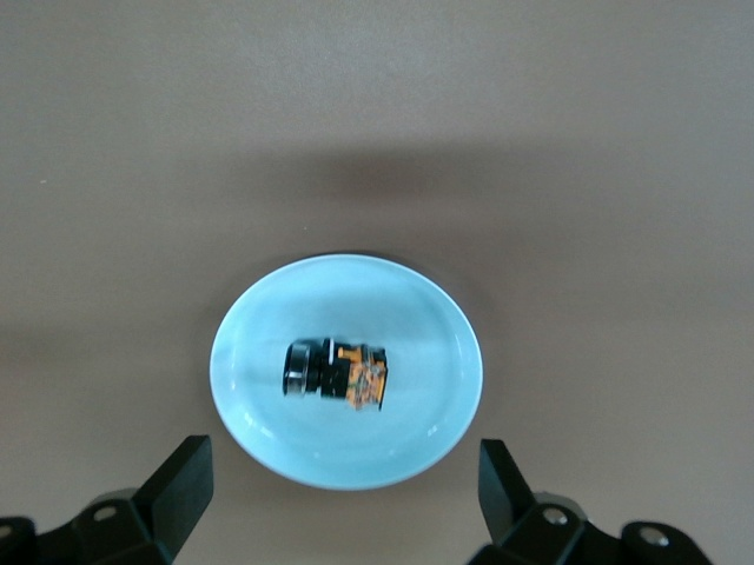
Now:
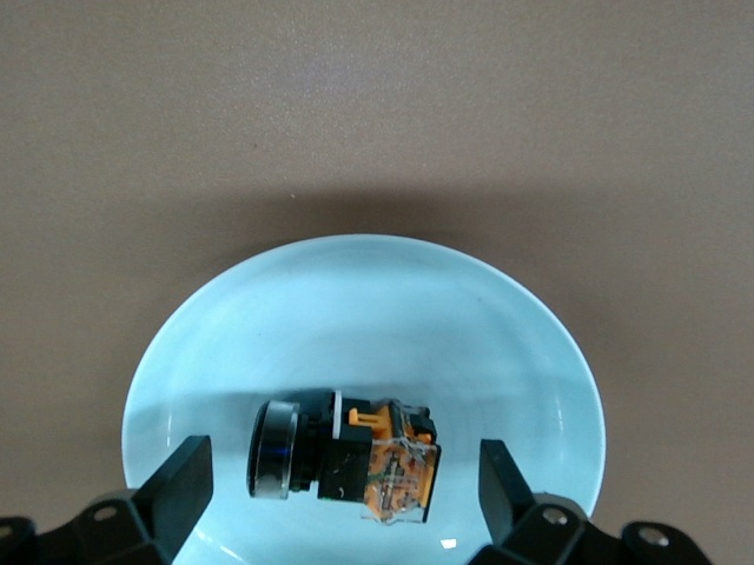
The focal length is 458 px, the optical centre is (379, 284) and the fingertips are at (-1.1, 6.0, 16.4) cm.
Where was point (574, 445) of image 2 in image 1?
[467, 369]
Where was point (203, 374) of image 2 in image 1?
[253, 329]
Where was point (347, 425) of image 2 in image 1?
[337, 357]
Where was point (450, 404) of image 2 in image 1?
[397, 345]
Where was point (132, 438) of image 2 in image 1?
[215, 365]
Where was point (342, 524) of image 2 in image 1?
[334, 412]
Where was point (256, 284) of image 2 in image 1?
[284, 279]
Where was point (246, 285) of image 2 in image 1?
[279, 280]
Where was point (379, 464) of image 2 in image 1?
[354, 378]
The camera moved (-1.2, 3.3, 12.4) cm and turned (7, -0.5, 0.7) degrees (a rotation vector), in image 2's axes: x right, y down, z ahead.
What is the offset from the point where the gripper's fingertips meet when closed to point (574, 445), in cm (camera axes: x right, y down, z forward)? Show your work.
Match in image 1: (467, 369)
Lens distortion: small
With the camera's turn undone = (467, 369) rotated by (-7, 0.5, -0.7) degrees = (475, 428)
Parallax in x = 475 - 574 = -99 px
Pixels from centre = 475 - 379 = 96 px
Depth = (focal length * move right - pixels from centre * move ahead) / parallax = (458 * (-1.2) - 96 * 12.4) / (-99) = (-549.6 - 1190.4) / (-99) = -1740 / (-99) = 17.6 cm
Right of the camera ≈ 7.6 cm
Down from the camera ≈ 6.3 cm
From the fingertips = (right, down, depth) - fingertips = (7.6, 6.3, 17.6) - (-1.1, 6.0, 16.4) = (8.7, 0.3, 1.2) cm
Between the fingers? no
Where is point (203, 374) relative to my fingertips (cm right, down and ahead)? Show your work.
Match in image 1: (253, 329)
Lens distortion: small
With the camera's turn undone = (253, 329) rotated by (-7, 0.5, -0.7) degrees = (256, 388)
Parallax in x = 256 - 203 = 53 px
Pixels from centre = 256 - 379 = -123 px
Depth = (focal length * move right - pixels from centre * move ahead) / parallax = (458 * (-1.2) - (-123) * 12.4) / 53 = (-549.6 - (-1525.2)) / 53 = 975.6 / 53 = 18.4 cm
Right of the camera = (x - centre x) * depth / focal length = (203 - 379) * 18.4 / 458 = -7.1 cm
Down from the camera = (y - centre y) * depth / focal length = (374 - 284) * 18.4 / 458 = 3.6 cm
From the fingertips = (right, down, depth) - fingertips = (-7.1, 3.6, 18.4) - (-1.1, 6.0, 16.4) = (-6.0, -2.4, 2.0) cm
Between the fingers? no
